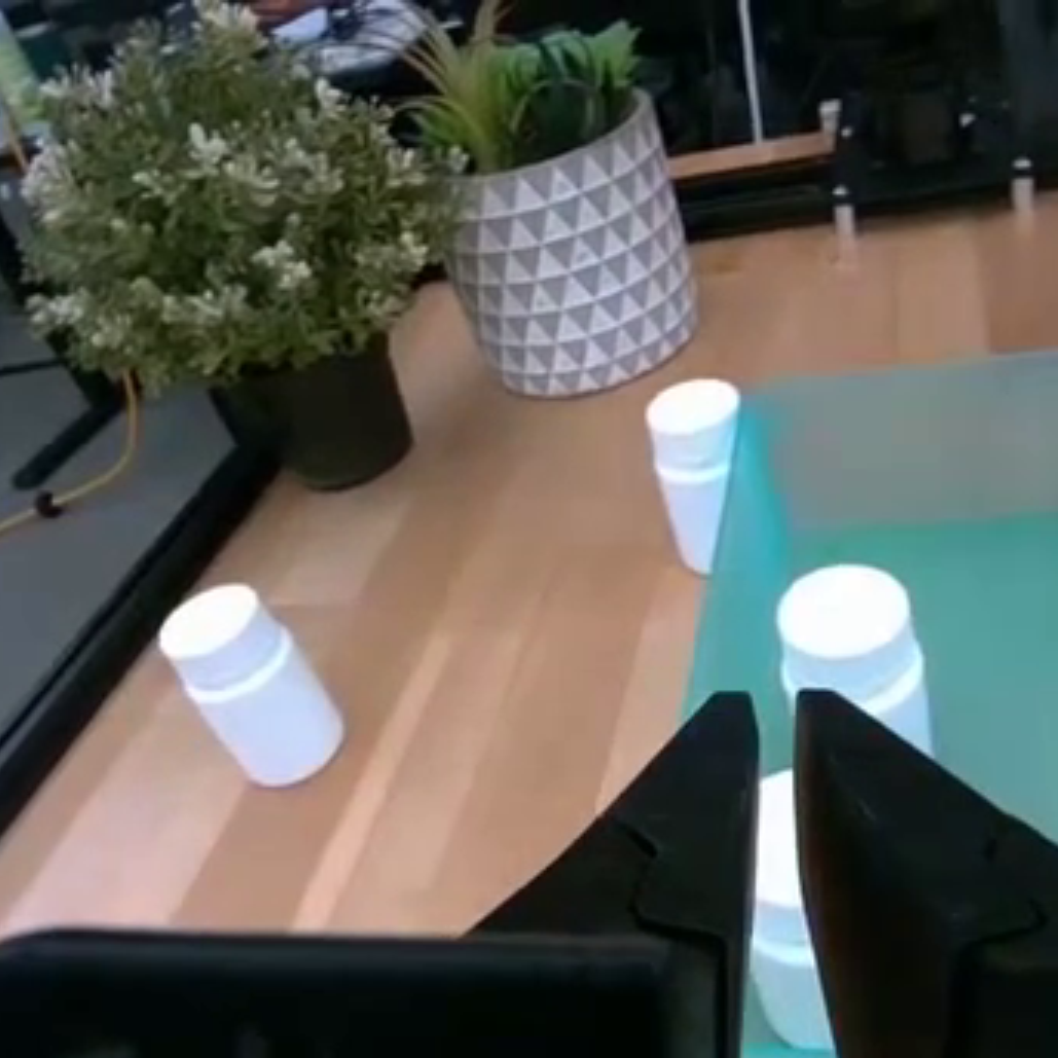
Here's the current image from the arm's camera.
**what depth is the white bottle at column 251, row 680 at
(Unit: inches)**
13.7 in

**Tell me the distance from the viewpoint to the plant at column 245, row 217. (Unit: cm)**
40.9 cm

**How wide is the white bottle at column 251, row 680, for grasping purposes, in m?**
0.039 m

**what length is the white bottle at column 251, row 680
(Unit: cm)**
7.7 cm

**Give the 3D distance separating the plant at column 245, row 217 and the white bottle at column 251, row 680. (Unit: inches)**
7.7 in

